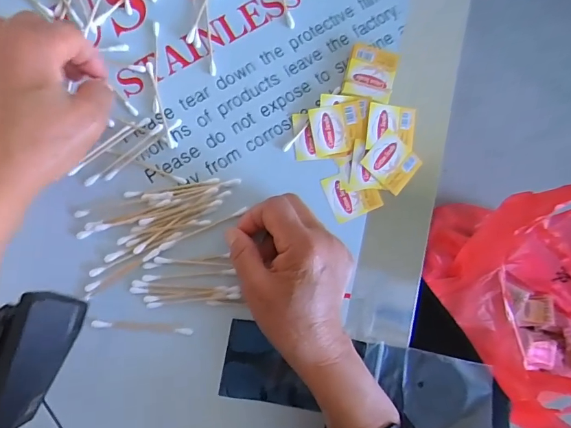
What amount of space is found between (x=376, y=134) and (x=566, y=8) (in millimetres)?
1075

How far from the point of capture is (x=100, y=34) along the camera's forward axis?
0.33m

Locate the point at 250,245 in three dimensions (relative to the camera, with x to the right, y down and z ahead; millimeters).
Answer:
(-25, 22, 301)

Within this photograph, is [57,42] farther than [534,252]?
No

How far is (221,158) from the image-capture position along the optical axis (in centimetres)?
33.8

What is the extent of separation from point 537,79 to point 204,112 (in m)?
1.18

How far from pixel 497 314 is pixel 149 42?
1.937ft

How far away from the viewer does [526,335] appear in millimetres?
755

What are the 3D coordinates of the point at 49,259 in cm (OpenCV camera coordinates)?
(-17.5, 3.4, 31.0)

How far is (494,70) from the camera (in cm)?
130.0

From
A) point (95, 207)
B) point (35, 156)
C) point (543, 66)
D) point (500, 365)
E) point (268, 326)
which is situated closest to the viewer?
point (35, 156)

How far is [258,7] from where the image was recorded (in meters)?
0.35

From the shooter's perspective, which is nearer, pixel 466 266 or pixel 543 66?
pixel 466 266

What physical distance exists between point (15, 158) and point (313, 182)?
0.21 metres

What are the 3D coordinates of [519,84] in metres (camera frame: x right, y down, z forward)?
(0.686, -0.381, 1.221)

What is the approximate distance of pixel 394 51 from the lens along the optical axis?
36.3 centimetres

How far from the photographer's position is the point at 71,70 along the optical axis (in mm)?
286

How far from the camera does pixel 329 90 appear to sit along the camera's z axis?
0.35 m

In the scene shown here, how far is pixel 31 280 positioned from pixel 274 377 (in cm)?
19.6

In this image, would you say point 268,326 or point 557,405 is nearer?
point 268,326

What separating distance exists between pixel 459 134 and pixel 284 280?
1.34 metres

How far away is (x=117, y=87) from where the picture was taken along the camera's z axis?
328 millimetres

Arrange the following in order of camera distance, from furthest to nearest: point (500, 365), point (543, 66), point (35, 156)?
point (543, 66) → point (500, 365) → point (35, 156)
